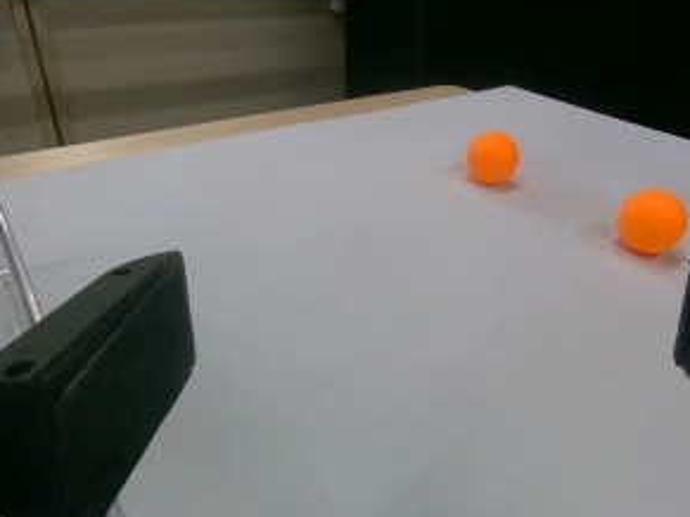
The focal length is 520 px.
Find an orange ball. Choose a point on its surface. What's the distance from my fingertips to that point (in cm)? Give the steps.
Where the fingertips would meet: pixel (425, 271), depth ~ 11.4 cm
Orange ball: pixel (653, 219), depth ~ 30.5 cm
Ahead = object depth - fingertip depth = 30.5 - 11.4 = 19.1 cm
Right of the fingertips ~ 15.2 cm
Down from the fingertips ~ -1.8 cm
Straight-line distance = sqrt(ahead**2 + right**2 + down**2) = sqrt(19.1**2 + 15.2**2 + (-1.8)**2) = 24.5 cm
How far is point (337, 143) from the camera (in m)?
0.449
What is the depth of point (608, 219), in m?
0.367
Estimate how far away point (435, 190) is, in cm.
38.3
